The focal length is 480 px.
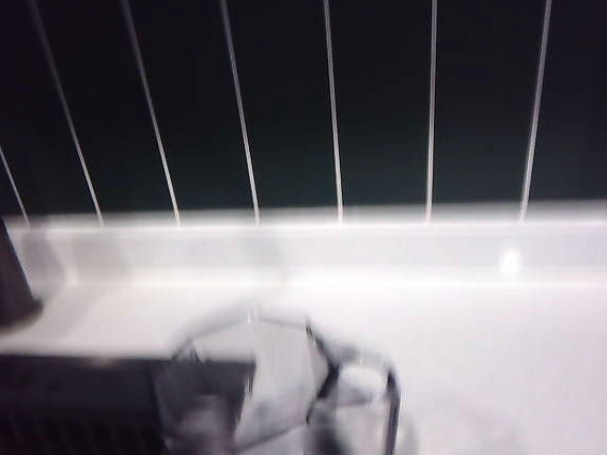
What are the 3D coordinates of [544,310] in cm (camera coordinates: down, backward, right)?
(6.6, -38.4, 19.1)

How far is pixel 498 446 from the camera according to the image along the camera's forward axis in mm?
282

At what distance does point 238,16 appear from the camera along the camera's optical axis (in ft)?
1.209

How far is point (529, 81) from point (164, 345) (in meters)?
0.345

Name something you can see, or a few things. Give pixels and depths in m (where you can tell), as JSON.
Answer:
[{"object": "mug", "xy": [364, 401]}, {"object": "dark tile wall", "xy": [391, 91], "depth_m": 0.376}]

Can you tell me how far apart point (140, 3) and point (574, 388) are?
0.412 m

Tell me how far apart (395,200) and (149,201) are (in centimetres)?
22.7

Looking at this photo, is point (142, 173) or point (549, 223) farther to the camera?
point (142, 173)

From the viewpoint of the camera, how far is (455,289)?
42.0cm

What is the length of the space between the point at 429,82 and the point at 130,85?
9.51 inches

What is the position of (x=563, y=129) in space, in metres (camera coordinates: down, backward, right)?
(-0.075, -0.369, 0.198)

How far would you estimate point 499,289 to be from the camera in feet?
1.359

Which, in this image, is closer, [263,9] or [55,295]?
[263,9]

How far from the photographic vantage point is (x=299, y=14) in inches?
14.21

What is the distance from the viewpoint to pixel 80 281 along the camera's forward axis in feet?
1.612

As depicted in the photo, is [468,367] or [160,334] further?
[160,334]

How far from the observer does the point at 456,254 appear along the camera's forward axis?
0.423 meters

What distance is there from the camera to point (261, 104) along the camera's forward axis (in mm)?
397
